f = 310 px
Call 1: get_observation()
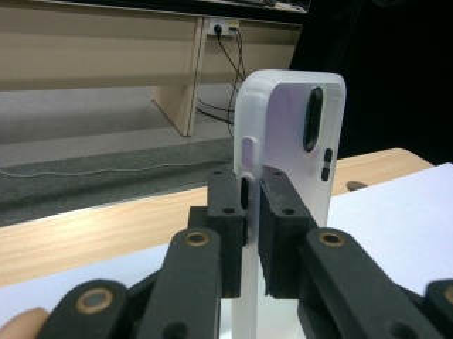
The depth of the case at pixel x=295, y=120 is 6.1 in.
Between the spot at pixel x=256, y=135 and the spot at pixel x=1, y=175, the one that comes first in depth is the spot at pixel x=256, y=135.
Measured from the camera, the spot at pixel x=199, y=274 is 2.4 in away.
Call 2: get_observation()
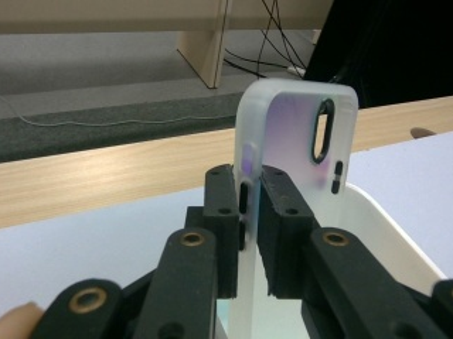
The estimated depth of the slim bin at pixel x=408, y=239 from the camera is 4.7 in.
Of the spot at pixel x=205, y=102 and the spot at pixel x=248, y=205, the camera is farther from the spot at pixel x=205, y=102.
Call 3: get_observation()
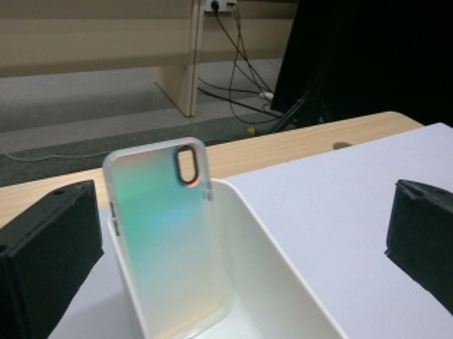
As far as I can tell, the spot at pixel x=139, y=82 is 81.2 in from the camera.
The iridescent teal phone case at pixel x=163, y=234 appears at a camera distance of 9.1 in.
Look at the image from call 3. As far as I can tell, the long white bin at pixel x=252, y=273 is 9.1 in from the camera.
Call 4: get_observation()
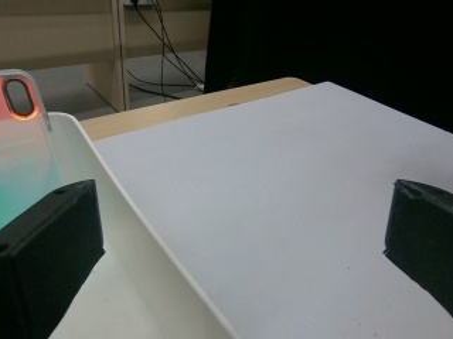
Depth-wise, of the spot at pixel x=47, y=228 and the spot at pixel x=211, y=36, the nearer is the spot at pixel x=47, y=228.
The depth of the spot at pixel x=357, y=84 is 45.0 in.
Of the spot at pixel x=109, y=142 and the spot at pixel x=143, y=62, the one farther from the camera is the spot at pixel x=143, y=62.
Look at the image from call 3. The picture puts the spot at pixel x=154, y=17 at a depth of 53.3 in.
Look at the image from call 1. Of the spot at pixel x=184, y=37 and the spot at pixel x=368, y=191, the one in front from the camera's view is the spot at pixel x=368, y=191.
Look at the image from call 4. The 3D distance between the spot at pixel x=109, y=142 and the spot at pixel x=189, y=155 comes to 4.2 in.
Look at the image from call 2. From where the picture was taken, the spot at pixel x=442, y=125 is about 18.6 in away.
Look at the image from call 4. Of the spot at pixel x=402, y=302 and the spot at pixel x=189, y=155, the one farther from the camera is the spot at pixel x=189, y=155.
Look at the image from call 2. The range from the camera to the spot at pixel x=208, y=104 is 62.0 in.
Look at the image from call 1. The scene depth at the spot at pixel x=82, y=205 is 48.6 in.
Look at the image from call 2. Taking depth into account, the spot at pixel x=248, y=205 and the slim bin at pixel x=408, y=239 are 2.6 in apart.
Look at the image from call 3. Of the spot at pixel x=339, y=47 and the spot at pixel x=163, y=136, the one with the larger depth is the spot at pixel x=163, y=136.
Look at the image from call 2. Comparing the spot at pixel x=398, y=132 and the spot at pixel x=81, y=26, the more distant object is the spot at pixel x=81, y=26.
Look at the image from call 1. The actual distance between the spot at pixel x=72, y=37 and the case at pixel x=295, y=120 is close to 52.3 in.
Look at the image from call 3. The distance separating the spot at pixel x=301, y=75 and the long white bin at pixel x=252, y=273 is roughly 54.6 in.
